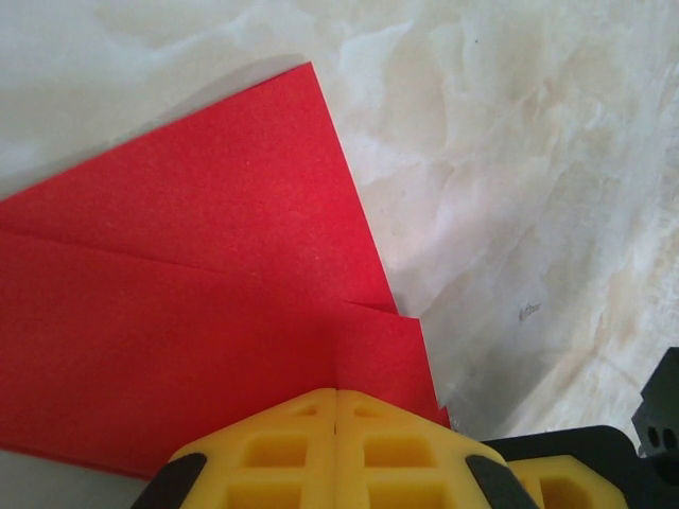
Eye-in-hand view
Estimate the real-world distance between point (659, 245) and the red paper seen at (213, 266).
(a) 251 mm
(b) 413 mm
(a)
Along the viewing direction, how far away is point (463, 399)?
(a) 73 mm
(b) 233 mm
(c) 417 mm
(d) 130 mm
(d)
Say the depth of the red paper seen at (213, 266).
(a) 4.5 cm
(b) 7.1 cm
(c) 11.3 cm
(b)
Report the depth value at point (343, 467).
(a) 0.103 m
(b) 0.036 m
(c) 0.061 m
(c)
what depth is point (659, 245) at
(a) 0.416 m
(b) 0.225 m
(b)
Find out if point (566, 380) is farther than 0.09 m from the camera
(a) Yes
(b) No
(a)
